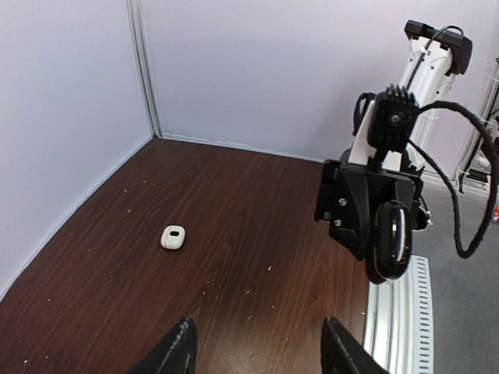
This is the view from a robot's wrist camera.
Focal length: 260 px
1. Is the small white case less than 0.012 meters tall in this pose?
No.
